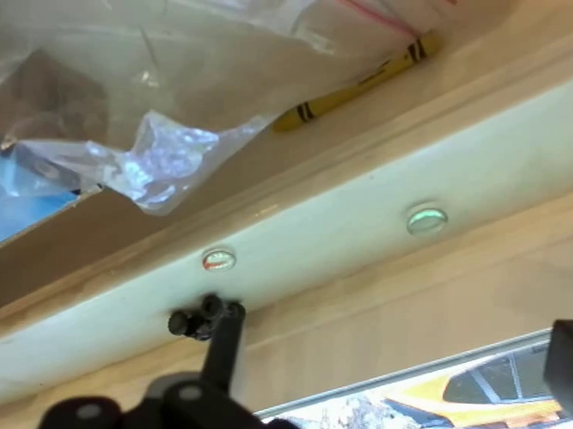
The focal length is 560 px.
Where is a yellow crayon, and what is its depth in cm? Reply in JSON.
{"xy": [356, 85], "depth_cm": 27.1}
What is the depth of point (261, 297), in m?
0.314
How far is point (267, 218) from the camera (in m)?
0.243
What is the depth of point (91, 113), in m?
0.247
